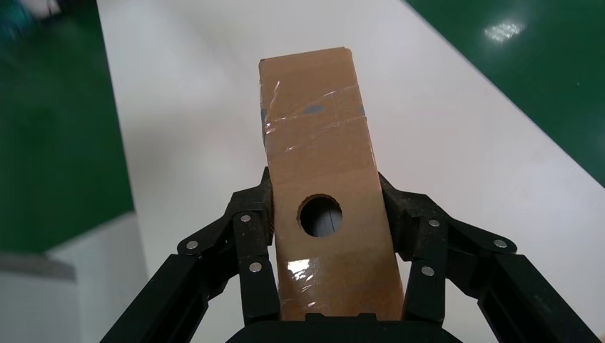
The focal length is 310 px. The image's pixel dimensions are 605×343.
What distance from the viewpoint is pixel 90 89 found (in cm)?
158.4

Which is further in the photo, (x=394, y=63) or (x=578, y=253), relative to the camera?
(x=394, y=63)

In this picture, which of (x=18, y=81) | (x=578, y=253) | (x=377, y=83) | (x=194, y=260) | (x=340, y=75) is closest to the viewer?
(x=194, y=260)

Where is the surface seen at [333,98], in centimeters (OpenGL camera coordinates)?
(1.5, 3.9, -15.8)

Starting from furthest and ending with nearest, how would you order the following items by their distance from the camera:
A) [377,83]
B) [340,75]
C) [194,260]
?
[377,83]
[340,75]
[194,260]

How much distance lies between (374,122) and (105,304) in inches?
33.39

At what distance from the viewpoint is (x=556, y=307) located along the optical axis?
8.1cm

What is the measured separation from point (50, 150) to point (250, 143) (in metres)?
1.47

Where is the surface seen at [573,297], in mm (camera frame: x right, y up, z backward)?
(322, -147, -369)

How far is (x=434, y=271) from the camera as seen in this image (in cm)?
9.0

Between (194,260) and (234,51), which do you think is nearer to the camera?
(194,260)

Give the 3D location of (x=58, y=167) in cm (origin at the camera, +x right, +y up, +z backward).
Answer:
(-112.6, 3.4, -141.2)

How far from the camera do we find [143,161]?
0.53 metres

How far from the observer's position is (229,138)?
0.52 m

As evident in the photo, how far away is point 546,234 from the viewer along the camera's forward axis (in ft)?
1.32

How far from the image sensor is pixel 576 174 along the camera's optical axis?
433 millimetres

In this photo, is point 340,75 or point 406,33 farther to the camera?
point 406,33

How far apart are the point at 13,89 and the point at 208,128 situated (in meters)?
1.89

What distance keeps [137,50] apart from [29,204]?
118.7 centimetres

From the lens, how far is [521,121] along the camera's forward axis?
480 millimetres

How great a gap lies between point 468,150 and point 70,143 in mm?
1679

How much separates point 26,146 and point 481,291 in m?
2.00

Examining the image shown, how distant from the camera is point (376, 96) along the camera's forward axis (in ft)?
1.73
